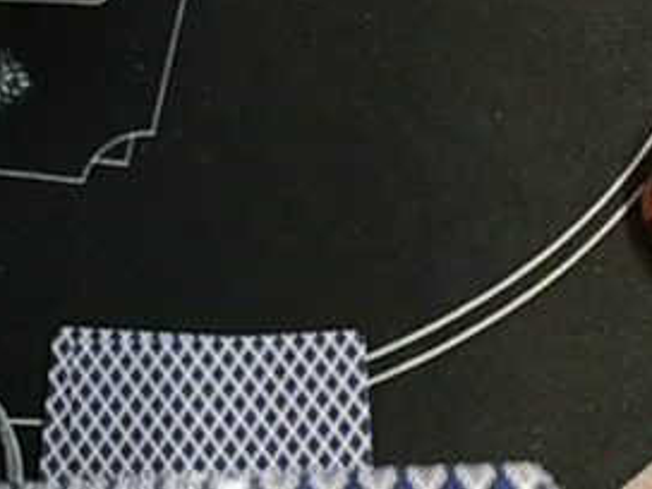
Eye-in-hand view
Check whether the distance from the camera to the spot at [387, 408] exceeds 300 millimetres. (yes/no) No
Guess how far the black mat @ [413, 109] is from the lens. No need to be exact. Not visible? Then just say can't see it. 189 millimetres, roughly.
